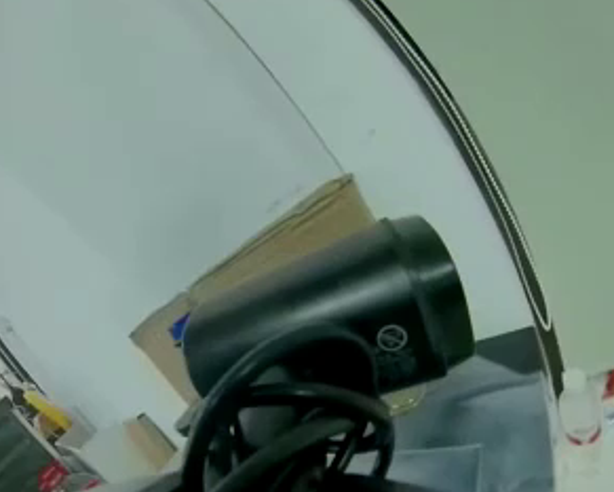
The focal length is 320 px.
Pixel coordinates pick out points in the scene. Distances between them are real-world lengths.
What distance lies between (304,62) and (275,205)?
0.520ft

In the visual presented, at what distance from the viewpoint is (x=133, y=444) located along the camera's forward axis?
895 mm

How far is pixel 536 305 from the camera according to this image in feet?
1.50

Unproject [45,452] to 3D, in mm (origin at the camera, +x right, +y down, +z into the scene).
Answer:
(-988, 746, 789)

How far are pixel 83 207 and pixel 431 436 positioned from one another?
2.164 feet

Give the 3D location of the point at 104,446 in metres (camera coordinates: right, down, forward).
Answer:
(-0.717, 0.693, 0.840)

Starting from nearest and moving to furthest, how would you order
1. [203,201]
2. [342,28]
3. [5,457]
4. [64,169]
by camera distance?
[342,28] → [203,201] → [64,169] → [5,457]

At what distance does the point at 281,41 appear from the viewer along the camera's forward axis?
282mm

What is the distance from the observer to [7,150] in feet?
1.88

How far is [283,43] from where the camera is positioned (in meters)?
0.28

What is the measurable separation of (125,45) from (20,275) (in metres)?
0.94

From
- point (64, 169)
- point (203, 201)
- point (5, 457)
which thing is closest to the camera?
point (203, 201)

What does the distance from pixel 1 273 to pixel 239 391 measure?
144.7 centimetres

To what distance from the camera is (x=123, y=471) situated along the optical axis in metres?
0.82

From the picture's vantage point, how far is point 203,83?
353 mm

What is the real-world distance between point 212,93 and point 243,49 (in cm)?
6.6

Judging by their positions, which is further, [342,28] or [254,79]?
[254,79]

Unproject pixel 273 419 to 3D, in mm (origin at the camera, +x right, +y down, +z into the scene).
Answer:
(-10, 57, 94)

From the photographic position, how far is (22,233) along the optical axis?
27.49 inches

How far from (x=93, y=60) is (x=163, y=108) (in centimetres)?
16.0

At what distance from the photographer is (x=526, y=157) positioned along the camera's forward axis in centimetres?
40.4

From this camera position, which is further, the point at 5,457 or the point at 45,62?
the point at 5,457

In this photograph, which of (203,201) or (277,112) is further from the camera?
(203,201)
